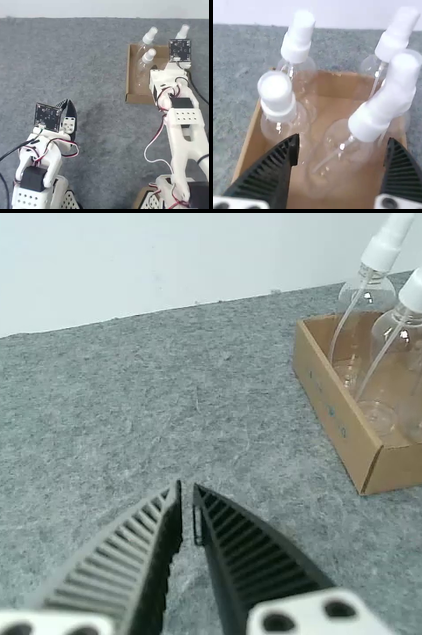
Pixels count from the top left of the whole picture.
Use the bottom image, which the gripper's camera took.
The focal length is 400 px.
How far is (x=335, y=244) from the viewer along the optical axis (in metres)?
0.481

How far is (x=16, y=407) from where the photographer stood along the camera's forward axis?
14.08 inches

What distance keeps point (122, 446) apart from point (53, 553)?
0.092 metres

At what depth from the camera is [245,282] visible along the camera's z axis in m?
0.490

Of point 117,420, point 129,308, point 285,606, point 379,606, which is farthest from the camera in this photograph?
point 129,308

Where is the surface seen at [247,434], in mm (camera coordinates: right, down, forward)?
(29, 9, 315)

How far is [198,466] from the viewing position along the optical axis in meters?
0.299

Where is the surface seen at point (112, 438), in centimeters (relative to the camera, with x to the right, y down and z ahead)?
(-8.0, 1.2, 32.4)

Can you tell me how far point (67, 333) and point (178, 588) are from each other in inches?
11.74

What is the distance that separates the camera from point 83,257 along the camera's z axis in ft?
1.420

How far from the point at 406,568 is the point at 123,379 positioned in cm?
27.2

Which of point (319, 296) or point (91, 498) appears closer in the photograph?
point (91, 498)

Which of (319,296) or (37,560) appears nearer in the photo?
(37,560)

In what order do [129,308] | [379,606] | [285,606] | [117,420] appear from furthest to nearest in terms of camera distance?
[129,308]
[117,420]
[379,606]
[285,606]

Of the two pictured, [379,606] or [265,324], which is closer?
[379,606]

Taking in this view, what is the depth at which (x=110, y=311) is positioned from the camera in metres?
0.476

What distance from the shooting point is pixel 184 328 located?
16.40 inches

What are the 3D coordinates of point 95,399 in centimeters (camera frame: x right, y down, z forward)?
(-10.1, -2.1, 35.4)

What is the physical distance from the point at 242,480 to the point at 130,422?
0.110 m

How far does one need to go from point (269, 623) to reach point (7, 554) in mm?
243

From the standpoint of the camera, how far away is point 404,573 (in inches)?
9.34

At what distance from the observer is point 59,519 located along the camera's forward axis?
276 mm

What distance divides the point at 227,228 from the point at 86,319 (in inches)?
7.57
